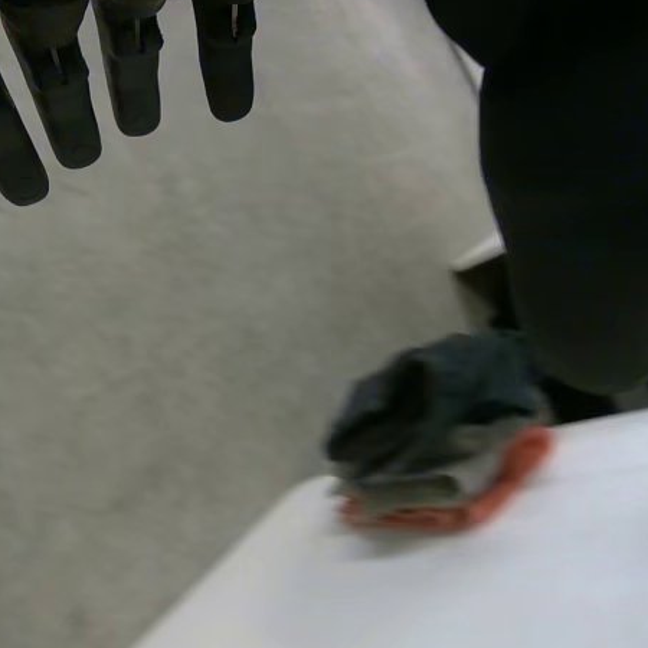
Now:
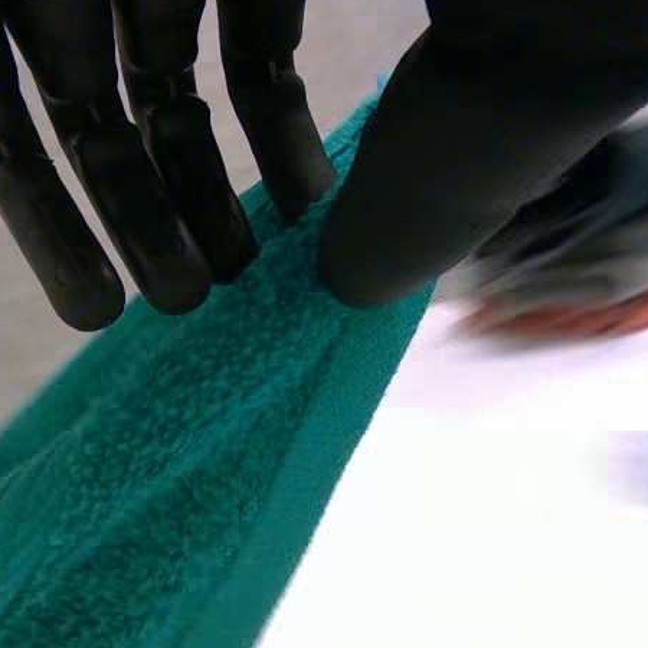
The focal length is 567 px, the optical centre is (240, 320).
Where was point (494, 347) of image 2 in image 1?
[358, 551]
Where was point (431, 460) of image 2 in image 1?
out of view
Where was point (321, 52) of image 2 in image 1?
[174, 263]
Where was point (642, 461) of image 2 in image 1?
out of view
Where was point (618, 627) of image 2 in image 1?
out of view
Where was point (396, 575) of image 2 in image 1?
out of view
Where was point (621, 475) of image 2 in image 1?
out of view
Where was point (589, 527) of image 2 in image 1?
out of view
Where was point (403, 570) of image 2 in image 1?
out of view
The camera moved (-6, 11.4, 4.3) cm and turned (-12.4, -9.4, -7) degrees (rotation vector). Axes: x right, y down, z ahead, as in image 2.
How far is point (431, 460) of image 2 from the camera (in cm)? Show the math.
Match in image 1: out of view, so can't triangulate
Estimated depth ~ 43.2 cm
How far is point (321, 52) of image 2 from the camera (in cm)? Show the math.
Match in image 1: (174, 263)
Lens distortion: small
Corrected for the turn = (174, 263) rotated by (12.4, 9.4, 7) degrees = (282, 133)
Disparity in y = 133 - 52 = 81 px
Pixels from centre = 133 - 320 = -187 px
Depth = (focal length * move down - pixels from centre * move ahead) / disparity = (567 * 11.4 - (-187) * 4.3) / 81 = (6463.8 - (-804.1)) / 81 = 7267.9 / 81 = 89.7 cm
